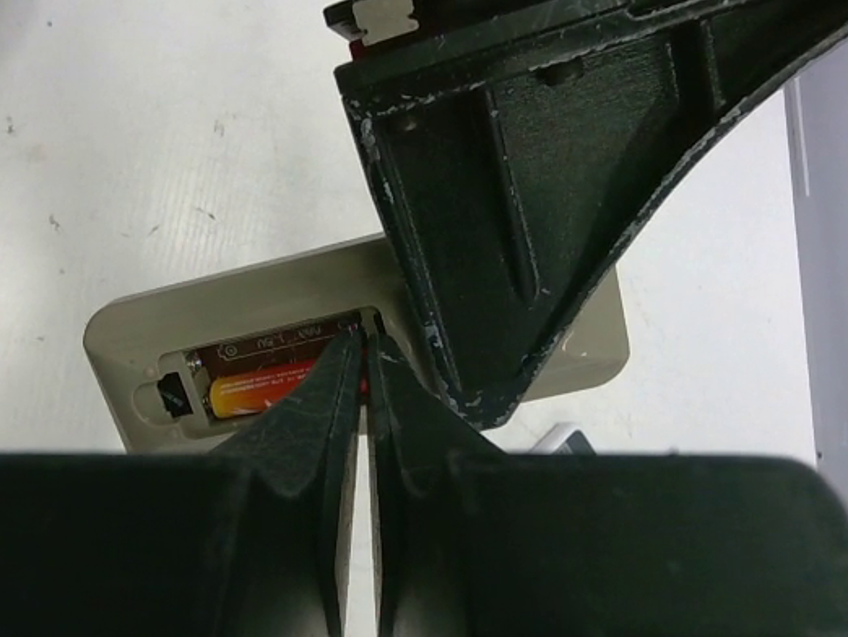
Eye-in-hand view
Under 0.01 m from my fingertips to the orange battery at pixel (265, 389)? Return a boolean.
false
